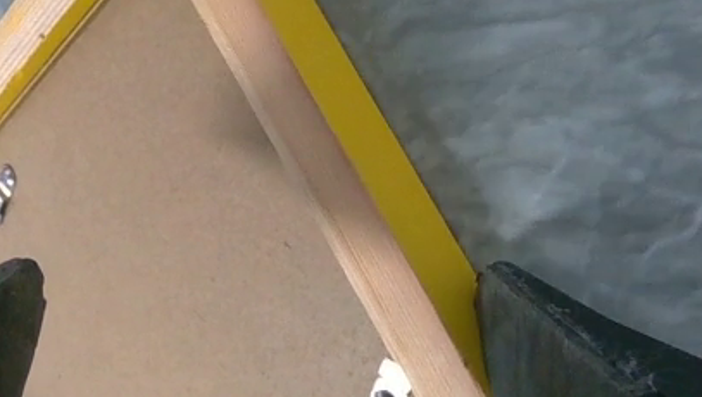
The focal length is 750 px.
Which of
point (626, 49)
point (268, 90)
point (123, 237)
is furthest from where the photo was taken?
point (123, 237)

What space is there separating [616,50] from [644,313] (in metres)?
0.049

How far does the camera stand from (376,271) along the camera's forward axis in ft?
0.503

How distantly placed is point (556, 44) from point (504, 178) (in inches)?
1.10

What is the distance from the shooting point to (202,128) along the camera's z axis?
0.184 m

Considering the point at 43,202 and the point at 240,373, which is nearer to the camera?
the point at 240,373

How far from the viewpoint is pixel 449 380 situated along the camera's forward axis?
150mm

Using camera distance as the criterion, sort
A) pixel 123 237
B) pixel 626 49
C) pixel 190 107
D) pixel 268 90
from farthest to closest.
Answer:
pixel 123 237
pixel 190 107
pixel 268 90
pixel 626 49

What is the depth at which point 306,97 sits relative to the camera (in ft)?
0.497

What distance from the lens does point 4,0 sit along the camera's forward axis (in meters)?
0.221

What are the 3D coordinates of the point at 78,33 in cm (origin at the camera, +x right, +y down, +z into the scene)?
(-7.4, -4.5, 19.7)

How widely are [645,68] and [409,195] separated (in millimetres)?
50

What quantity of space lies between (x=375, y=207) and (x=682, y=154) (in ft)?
0.182

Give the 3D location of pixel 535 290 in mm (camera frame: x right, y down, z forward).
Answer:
(30, 15, 125)

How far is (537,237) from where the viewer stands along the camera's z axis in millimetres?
152

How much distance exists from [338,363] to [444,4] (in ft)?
0.281

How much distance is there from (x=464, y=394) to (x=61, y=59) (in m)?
0.140

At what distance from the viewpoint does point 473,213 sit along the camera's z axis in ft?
0.519

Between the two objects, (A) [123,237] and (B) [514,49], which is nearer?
(B) [514,49]

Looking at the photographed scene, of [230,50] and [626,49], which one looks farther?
[230,50]

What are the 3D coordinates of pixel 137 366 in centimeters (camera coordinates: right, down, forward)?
(-6.5, 5.1, 22.1)

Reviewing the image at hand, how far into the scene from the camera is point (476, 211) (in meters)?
0.158

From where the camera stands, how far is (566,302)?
119 millimetres
